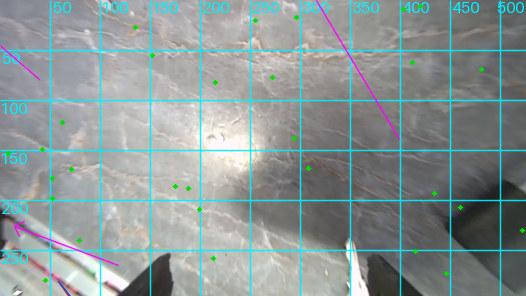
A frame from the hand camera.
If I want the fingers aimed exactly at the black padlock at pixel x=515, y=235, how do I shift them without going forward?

91 millimeters to the right and 21 millimeters up

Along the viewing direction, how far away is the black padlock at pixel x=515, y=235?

82 millimeters

